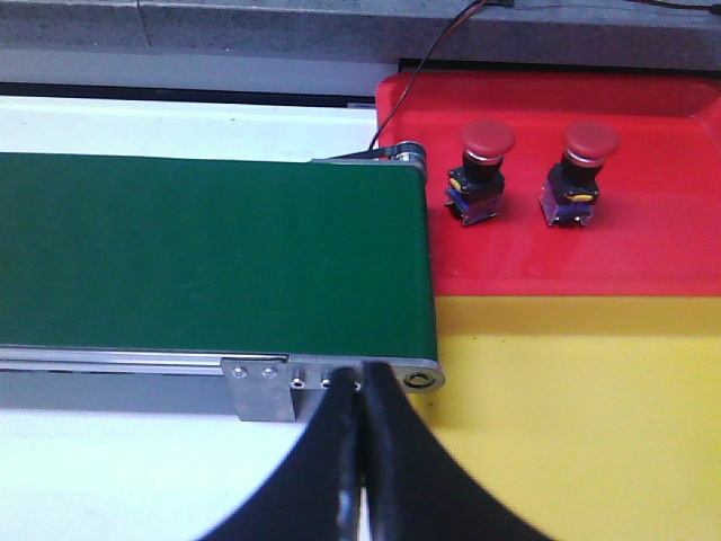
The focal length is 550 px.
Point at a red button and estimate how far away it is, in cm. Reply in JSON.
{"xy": [487, 138], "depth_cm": 38.1}
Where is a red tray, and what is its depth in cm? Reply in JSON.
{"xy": [649, 241], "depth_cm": 42.4}
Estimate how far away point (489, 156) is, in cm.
37.7
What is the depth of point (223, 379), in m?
0.327
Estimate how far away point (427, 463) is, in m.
0.076
